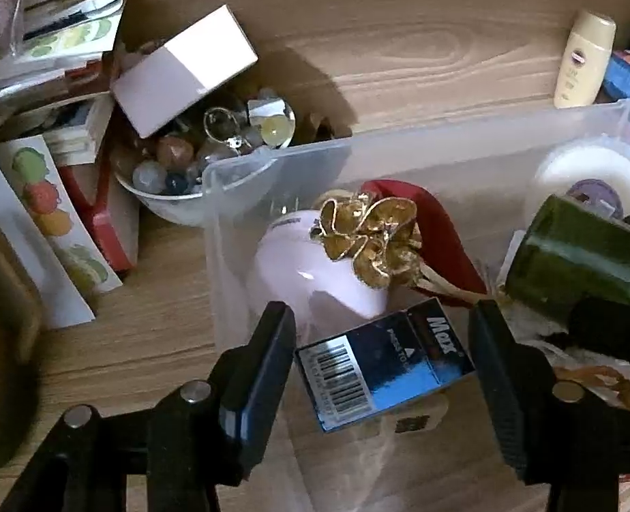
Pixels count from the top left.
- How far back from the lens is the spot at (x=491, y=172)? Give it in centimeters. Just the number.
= 21.5
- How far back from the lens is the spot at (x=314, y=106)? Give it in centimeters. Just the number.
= 29.3
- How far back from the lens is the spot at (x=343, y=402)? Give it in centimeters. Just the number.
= 11.2
